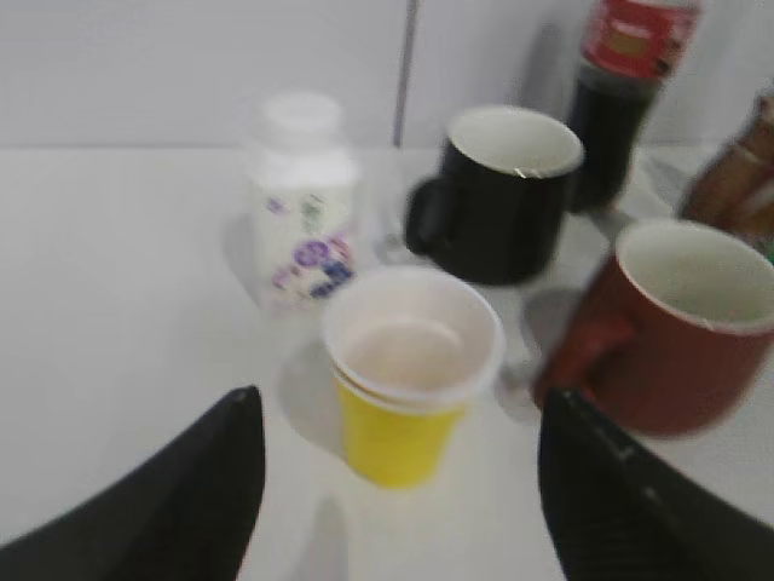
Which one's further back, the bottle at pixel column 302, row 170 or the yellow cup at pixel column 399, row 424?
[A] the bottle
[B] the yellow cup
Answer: A
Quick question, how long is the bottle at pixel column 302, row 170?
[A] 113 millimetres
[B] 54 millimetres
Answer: A
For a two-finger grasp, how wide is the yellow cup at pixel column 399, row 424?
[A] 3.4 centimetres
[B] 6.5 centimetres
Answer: B
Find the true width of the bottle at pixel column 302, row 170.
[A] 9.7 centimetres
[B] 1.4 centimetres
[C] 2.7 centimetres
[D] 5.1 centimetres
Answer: D
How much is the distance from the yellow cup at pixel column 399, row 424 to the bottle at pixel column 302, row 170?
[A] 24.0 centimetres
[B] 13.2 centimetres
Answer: B
